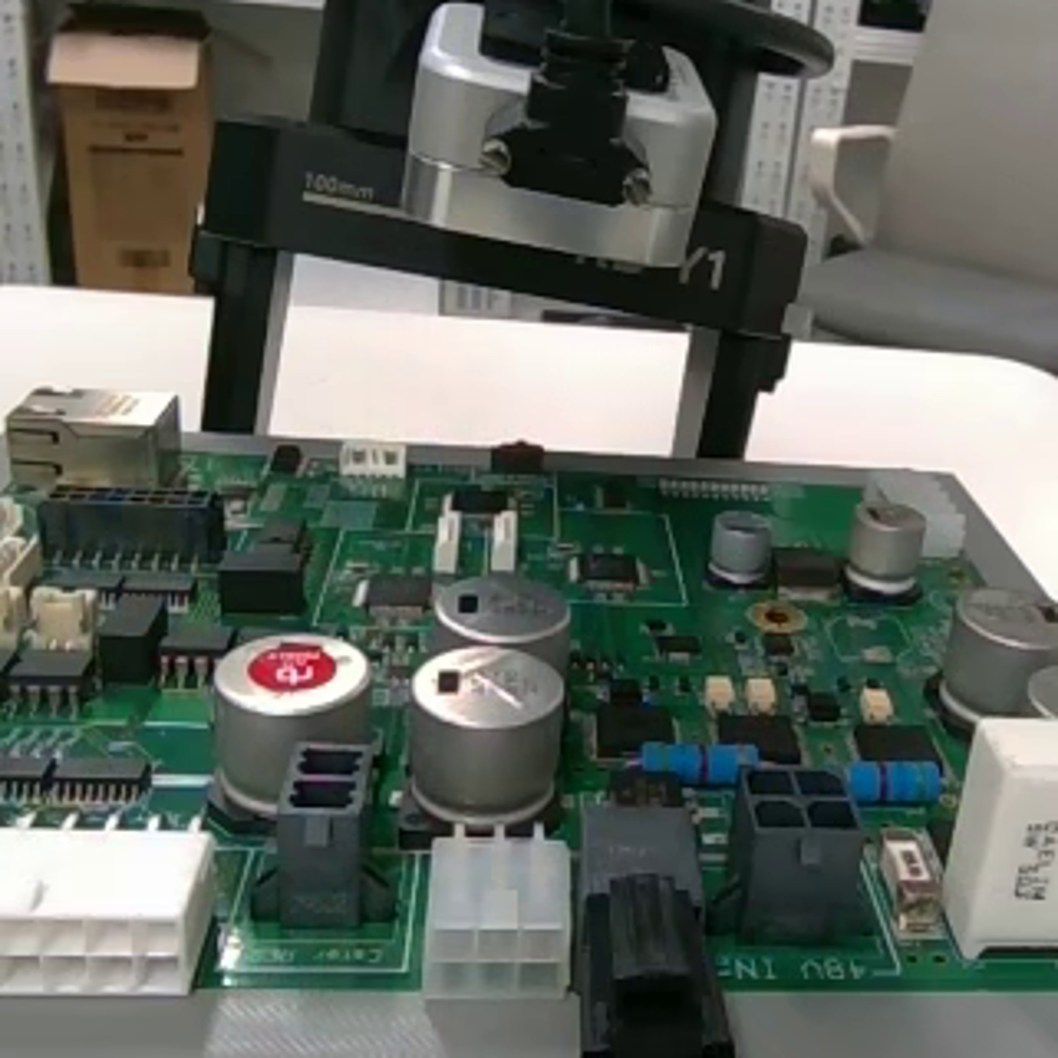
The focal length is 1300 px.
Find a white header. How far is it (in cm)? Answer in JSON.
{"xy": [502, 917], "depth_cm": 12.5}
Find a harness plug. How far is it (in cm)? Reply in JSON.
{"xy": [644, 980], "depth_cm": 10.9}
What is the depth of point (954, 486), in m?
0.264
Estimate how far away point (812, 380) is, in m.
0.802
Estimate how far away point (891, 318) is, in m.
1.966
